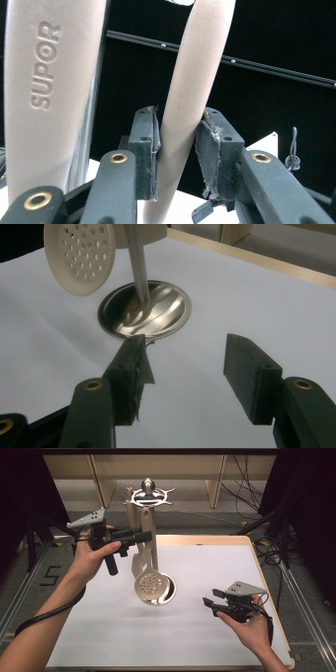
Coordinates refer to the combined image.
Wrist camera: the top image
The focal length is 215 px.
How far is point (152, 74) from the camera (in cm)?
121.8
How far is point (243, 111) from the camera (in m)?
1.151
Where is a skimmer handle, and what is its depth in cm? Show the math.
Position in the image: (187, 89)
Edges: (167, 101), (203, 111)
Apparent size = sqrt((203 - 167)^2 + (111 - 101)^2) = 37 px
True size ≈ 1.6 cm
Depth = focal length * true size / apparent size = 215 * 1.6 / 37 = 9.3 cm
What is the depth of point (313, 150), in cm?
112.9
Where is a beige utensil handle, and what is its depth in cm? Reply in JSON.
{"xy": [48, 89], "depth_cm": 5.2}
